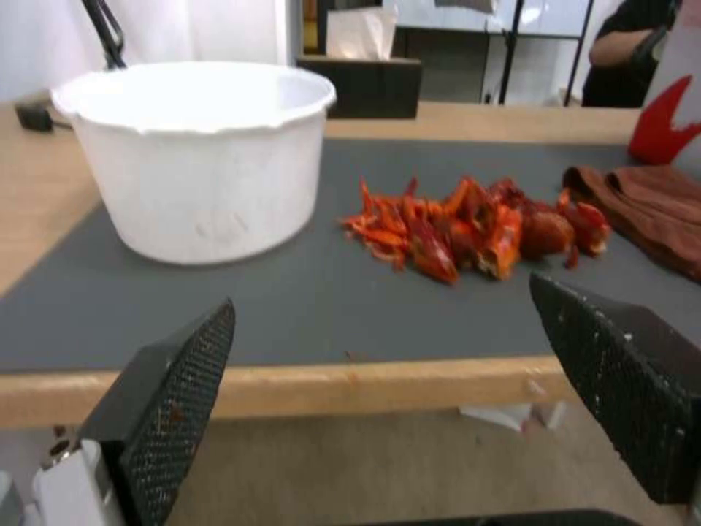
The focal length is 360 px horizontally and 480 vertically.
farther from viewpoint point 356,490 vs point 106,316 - point 356,490
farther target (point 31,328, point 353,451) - point 353,451
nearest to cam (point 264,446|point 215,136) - point 215,136
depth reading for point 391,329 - 24.9 cm
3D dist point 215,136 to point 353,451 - 90.7 cm
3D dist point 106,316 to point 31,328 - 4.5 cm
